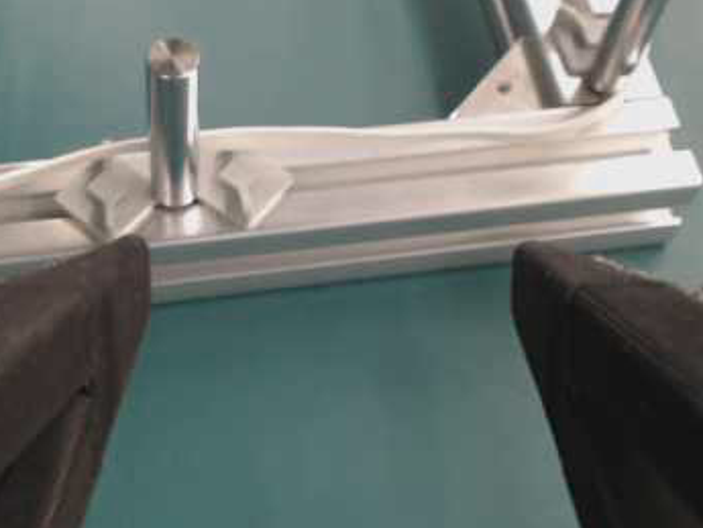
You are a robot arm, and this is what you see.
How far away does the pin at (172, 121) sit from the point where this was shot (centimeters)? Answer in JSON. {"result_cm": 29.5}
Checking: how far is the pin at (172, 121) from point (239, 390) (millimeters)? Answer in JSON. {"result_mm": 77}
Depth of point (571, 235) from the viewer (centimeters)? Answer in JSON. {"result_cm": 35.6}
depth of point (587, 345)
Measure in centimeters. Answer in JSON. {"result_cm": 13.9}
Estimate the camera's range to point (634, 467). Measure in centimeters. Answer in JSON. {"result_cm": 13.6}
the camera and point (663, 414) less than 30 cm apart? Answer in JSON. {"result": true}
